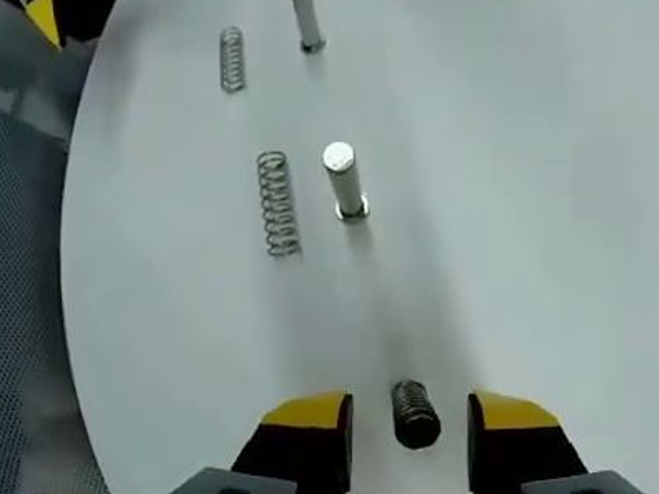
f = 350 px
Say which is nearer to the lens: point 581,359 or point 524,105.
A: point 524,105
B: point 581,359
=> B
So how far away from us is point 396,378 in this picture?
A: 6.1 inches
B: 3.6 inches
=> A
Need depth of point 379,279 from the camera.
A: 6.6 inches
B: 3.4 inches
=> A
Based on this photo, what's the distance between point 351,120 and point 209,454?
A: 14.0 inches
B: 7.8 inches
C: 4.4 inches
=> B
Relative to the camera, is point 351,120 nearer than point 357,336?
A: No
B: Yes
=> A
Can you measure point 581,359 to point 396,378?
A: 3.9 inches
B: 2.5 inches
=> A
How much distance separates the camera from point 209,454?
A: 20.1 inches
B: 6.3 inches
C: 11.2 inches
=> B
